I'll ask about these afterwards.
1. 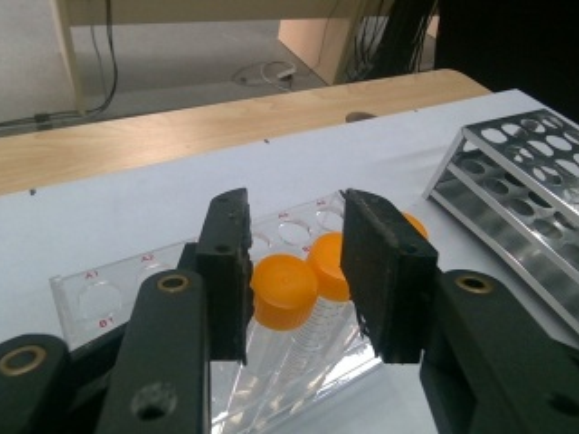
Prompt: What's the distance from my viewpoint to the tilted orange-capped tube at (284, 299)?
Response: The depth of the tilted orange-capped tube at (284, 299) is 9.7 cm.

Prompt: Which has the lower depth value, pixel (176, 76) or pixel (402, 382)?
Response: Measured from the camera, the closer of pixel (176, 76) and pixel (402, 382) is pixel (402, 382).

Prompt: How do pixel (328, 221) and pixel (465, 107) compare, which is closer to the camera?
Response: Depth-wise, of pixel (328, 221) and pixel (465, 107), the nearer is pixel (328, 221).

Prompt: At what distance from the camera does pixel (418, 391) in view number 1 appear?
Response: Pixel (418, 391) in view number 1 lies at roughly 23.0 cm from the camera.

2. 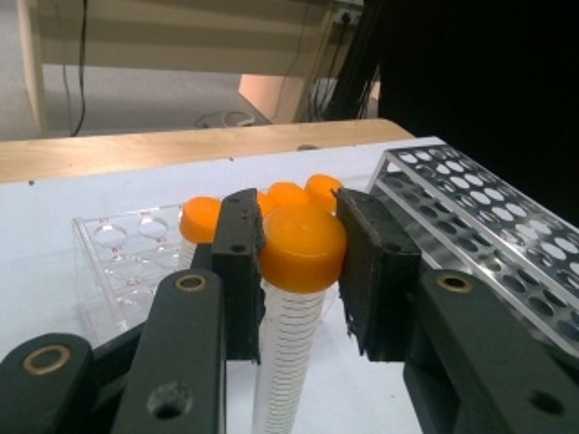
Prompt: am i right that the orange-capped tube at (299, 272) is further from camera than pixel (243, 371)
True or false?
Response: false

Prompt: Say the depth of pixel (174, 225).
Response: Pixel (174, 225) is at a depth of 22.7 cm.

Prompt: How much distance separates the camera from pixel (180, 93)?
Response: Relative to the camera, pixel (180, 93) sits at a depth of 216.7 cm.

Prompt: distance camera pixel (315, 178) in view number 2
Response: The image puts pixel (315, 178) in view number 2 at a depth of 21.1 cm.

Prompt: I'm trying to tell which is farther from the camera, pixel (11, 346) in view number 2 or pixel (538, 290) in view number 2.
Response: Given pixel (11, 346) in view number 2 and pixel (538, 290) in view number 2, the farther one from the lens is pixel (538, 290) in view number 2.

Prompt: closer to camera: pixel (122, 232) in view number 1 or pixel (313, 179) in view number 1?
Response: Between pixel (122, 232) in view number 1 and pixel (313, 179) in view number 1, the one more in the foreground is pixel (122, 232) in view number 1.

